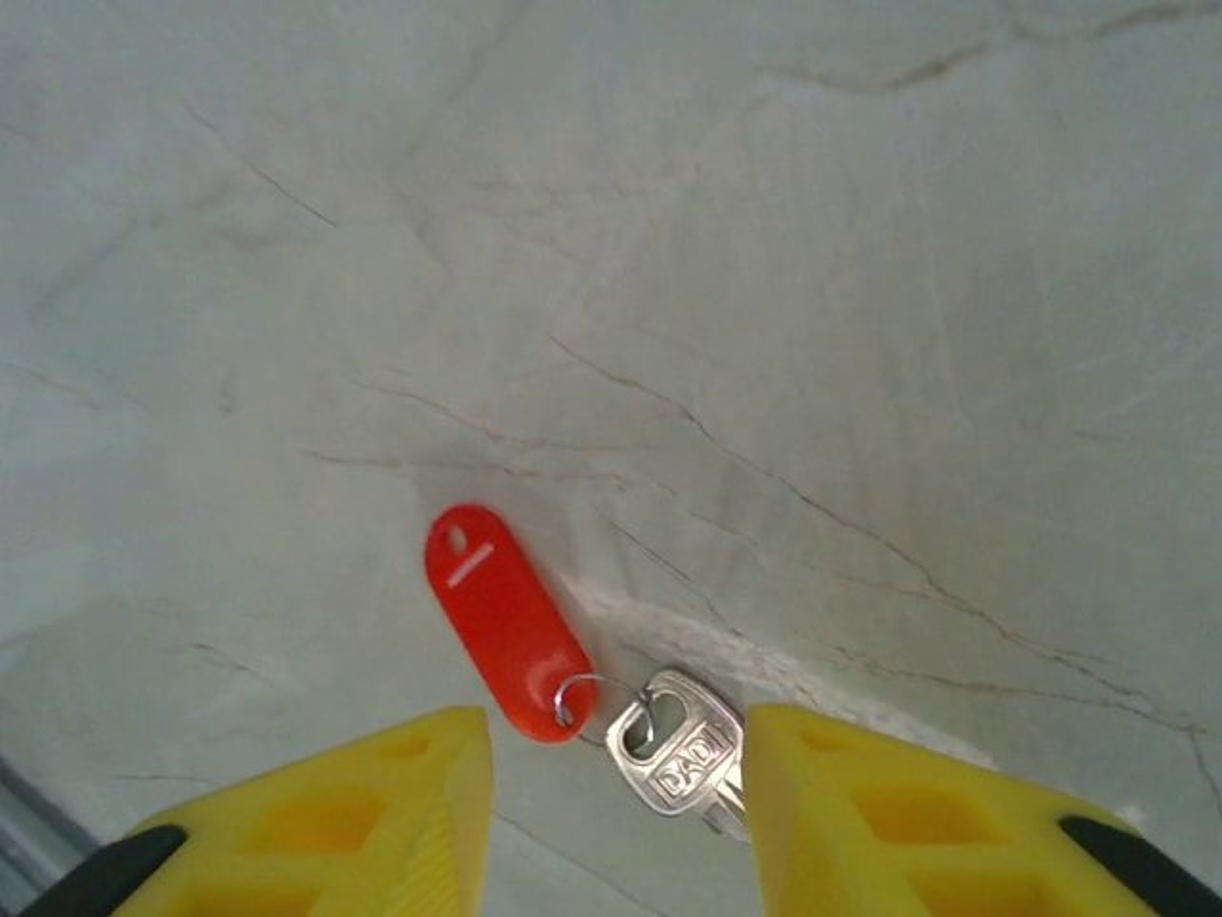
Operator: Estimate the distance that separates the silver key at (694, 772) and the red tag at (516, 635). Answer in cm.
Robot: The actual distance between the silver key at (694, 772) and the red tag at (516, 635) is close to 3.9 cm.
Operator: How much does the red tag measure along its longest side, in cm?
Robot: The estimate for the length of the red tag is 4.7 cm.
